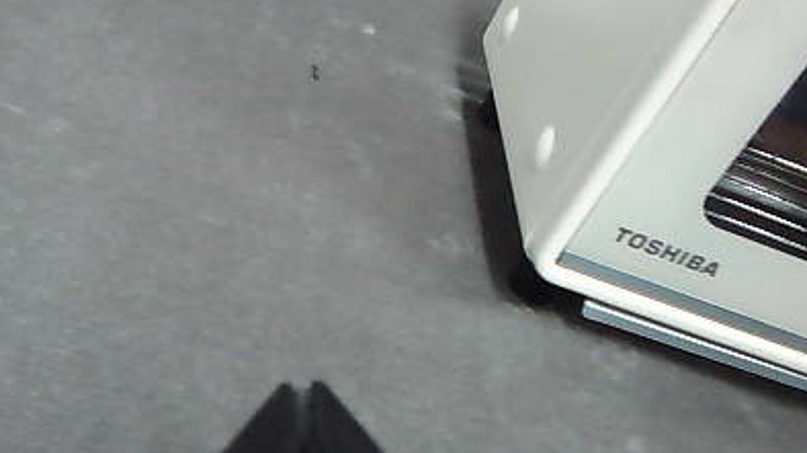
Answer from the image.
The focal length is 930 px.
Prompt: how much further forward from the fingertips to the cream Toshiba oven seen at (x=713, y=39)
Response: 18.1 centimetres

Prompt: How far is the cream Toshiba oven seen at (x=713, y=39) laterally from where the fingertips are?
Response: Right: 12.6 centimetres

